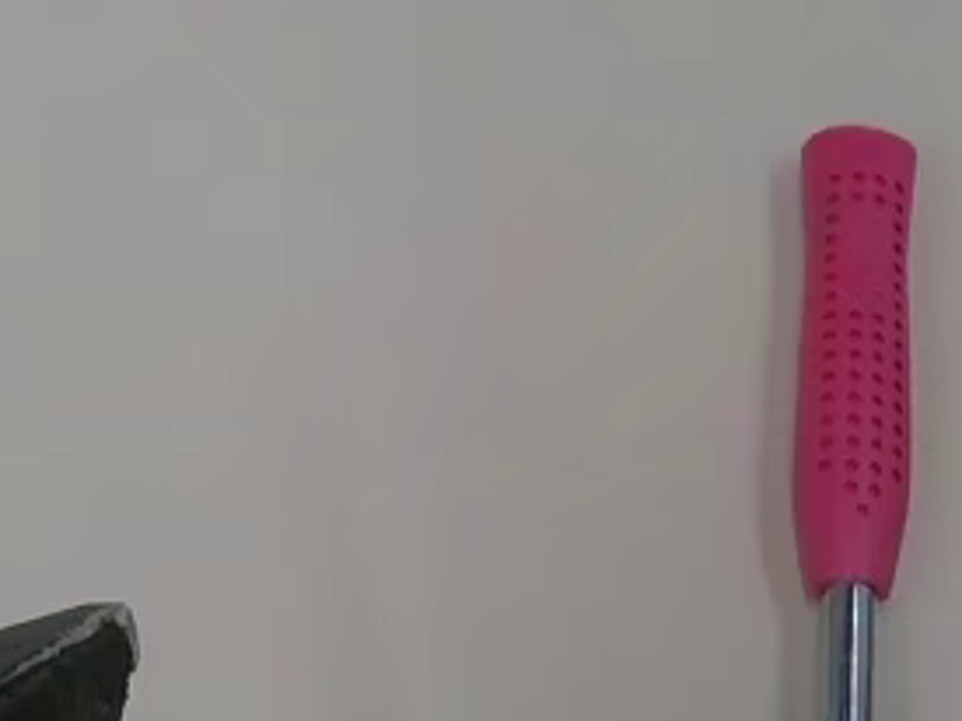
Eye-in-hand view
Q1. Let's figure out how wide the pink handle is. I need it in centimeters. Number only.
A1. 2.0

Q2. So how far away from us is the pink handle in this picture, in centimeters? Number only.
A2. 28.2

